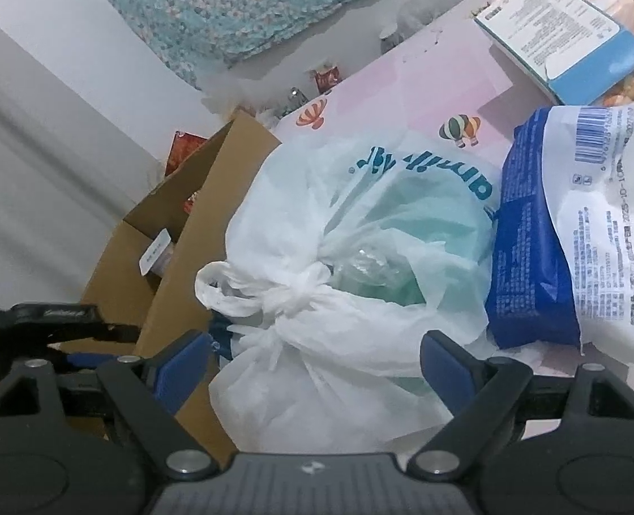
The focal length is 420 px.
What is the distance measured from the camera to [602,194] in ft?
0.581

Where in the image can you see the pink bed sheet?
[420, 80]

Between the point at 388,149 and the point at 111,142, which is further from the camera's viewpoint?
the point at 111,142

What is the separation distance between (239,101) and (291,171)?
1.841 metres

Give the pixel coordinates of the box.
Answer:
(188, 233)

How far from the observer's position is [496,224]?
211 millimetres

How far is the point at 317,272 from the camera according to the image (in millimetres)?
219

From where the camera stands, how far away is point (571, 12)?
8.68 inches

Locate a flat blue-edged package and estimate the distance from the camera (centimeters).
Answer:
[562, 29], 22.4 centimeters

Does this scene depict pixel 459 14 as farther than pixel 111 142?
No

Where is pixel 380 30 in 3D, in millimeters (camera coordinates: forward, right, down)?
(1604, 269, -947)

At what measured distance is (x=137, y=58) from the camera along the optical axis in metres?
1.769

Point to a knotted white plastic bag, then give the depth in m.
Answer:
(351, 254), 0.221 m

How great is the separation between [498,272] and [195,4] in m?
1.881

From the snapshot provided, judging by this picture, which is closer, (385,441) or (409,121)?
(385,441)

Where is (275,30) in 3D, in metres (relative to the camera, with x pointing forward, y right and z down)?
(1.661, -0.179, -0.980)

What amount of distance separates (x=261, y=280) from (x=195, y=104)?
1970mm

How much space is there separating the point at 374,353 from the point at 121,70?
1962mm

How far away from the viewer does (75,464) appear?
0.052 metres

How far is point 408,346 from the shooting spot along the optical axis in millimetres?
189

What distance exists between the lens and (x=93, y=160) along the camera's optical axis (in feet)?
5.265
